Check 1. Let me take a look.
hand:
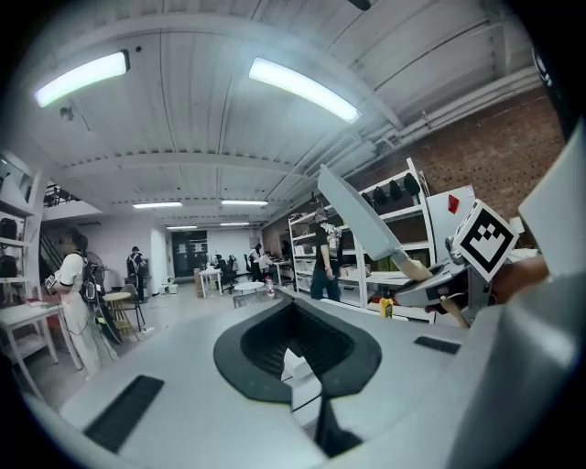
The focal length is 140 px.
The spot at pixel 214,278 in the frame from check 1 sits 5.33 meters from the camera.
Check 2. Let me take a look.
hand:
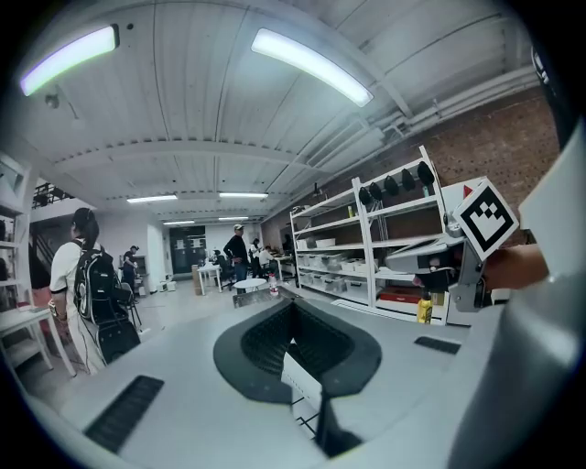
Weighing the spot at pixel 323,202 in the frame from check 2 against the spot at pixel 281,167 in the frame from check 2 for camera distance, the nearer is the spot at pixel 323,202 in the frame from check 2.
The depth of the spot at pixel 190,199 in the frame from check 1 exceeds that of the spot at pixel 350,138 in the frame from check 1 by 1.61 meters.
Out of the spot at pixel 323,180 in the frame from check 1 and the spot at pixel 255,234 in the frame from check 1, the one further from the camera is the spot at pixel 255,234 in the frame from check 1.
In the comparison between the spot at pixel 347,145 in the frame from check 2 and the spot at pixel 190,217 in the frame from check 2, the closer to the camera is the spot at pixel 347,145 in the frame from check 2.
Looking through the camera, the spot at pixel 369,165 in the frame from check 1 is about 2.25 meters away.
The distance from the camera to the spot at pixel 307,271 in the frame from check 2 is 3.25 meters.
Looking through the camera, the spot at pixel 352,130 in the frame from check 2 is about 1.71 meters away.
